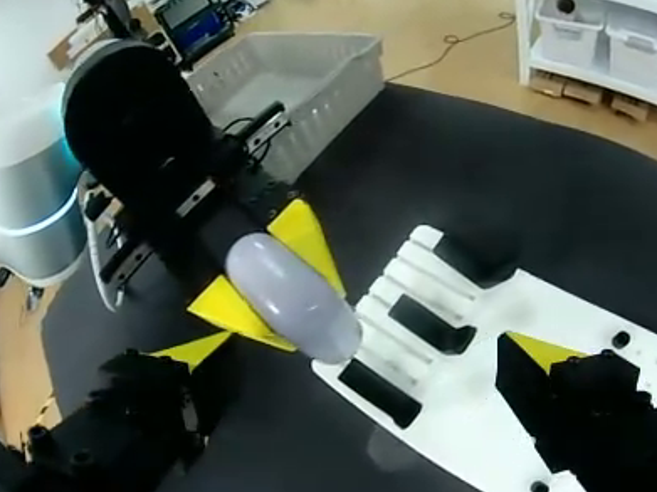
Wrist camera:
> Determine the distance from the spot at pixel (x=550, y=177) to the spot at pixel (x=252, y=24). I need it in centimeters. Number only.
386.5
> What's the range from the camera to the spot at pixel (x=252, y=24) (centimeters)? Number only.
321.8
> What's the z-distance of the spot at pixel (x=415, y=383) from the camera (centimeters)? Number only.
24.0
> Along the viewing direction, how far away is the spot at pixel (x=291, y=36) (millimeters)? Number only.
510
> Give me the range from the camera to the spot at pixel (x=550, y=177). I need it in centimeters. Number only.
28.5
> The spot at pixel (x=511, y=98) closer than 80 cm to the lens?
no
